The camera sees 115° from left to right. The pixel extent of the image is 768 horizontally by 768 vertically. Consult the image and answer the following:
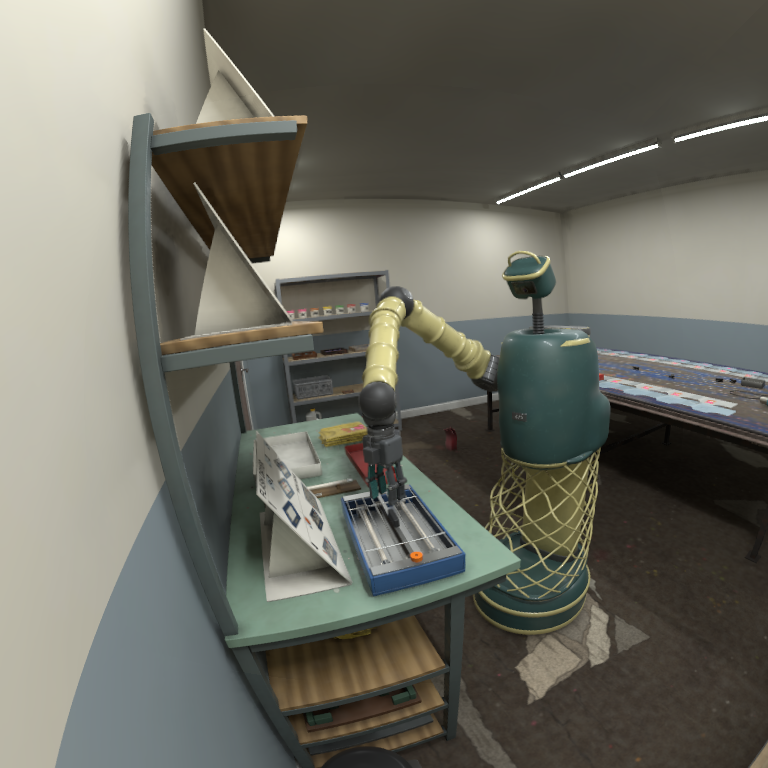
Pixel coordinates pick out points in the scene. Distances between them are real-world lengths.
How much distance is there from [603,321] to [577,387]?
14.584ft

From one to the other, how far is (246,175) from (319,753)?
1630mm

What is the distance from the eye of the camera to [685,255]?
3294mm

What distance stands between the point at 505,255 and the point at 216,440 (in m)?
4.781

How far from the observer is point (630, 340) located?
14.342ft

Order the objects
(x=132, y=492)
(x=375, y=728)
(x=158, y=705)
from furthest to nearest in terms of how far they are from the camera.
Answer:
(x=375, y=728)
(x=132, y=492)
(x=158, y=705)

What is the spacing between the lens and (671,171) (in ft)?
9.018

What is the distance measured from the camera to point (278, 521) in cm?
76.7

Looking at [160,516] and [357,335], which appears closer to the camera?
[160,516]

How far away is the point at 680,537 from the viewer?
168.6 centimetres

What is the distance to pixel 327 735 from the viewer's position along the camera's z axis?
73.4 cm

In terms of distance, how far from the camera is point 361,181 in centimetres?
356.2

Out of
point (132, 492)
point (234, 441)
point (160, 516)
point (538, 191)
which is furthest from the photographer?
point (538, 191)

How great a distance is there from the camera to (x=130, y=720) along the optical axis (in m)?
0.203

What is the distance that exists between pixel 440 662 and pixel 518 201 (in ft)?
17.099

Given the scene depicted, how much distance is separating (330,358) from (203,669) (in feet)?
11.738

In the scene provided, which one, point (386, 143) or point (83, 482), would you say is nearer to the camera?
point (83, 482)

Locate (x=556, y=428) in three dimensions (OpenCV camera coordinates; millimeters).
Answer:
(593, 153, 1218)

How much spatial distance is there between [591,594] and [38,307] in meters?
2.132

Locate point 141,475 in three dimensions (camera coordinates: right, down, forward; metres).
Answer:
(-0.351, 0.132, 0.465)

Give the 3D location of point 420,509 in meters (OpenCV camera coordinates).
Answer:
(0.101, 0.347, 1.015)

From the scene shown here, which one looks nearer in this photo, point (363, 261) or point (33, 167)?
point (33, 167)

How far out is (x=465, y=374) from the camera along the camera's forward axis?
16.444ft
